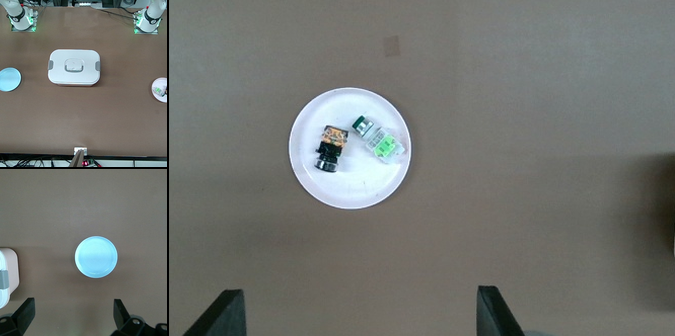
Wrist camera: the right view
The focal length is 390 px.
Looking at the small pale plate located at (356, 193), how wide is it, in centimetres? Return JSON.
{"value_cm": 18.8}
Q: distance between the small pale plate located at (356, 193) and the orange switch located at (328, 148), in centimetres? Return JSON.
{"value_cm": 8.8}
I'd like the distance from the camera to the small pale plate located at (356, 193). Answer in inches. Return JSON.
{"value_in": 24.3}
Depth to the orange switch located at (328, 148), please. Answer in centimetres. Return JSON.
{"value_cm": 58.3}
